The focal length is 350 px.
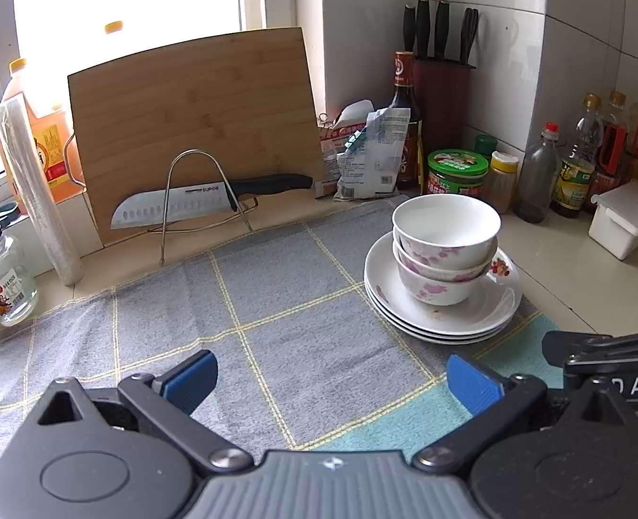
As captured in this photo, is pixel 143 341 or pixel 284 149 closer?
pixel 143 341

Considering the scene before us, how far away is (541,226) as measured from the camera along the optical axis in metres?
0.51

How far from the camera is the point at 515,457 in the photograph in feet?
0.16

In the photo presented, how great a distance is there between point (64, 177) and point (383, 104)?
572mm

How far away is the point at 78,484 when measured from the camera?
39 millimetres

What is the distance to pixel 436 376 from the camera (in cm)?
32.0

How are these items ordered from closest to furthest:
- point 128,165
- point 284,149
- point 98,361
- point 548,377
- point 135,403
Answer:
point 135,403 < point 548,377 < point 98,361 < point 128,165 < point 284,149

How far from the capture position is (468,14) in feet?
1.49

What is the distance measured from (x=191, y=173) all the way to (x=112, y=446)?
1.490 ft

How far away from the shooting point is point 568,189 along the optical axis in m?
0.51

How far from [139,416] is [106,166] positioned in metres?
0.45

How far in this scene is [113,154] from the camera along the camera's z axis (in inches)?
16.05

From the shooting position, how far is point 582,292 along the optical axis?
1.289 feet

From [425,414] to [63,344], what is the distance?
0.43 metres

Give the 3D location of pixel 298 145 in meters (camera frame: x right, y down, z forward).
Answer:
(-0.032, -0.171, 0.512)

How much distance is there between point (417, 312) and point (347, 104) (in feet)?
1.36

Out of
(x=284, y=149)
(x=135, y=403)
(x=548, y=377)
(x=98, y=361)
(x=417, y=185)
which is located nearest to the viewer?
(x=135, y=403)

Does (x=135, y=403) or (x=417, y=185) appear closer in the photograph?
(x=135, y=403)

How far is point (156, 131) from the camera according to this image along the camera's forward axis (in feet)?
1.39

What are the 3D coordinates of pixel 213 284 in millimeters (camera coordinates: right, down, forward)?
(-135, 32, 440)

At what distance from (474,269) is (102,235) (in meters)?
0.47

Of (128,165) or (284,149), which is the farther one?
(284,149)

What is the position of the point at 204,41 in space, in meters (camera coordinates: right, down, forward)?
(-0.164, -0.307, 0.411)
